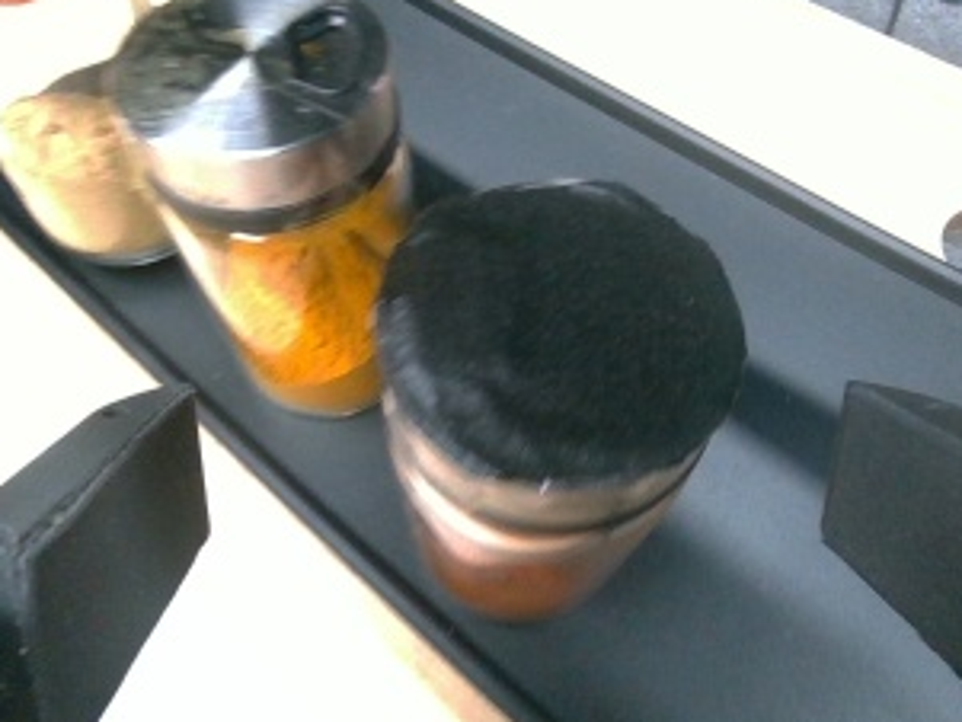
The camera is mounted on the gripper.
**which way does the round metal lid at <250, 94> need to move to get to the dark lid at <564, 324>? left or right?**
right

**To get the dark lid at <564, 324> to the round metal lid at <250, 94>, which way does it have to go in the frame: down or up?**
up

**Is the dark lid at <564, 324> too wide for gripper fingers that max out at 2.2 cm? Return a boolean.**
true

